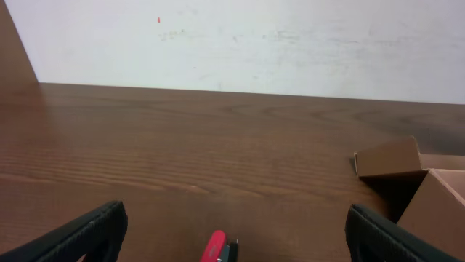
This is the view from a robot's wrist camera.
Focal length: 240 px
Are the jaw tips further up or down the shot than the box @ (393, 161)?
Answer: down
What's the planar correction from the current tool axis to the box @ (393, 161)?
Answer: right by 194 millimeters, down by 85 millimeters
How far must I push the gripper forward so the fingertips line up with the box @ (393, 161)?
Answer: 170 millimeters
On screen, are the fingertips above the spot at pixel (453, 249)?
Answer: yes
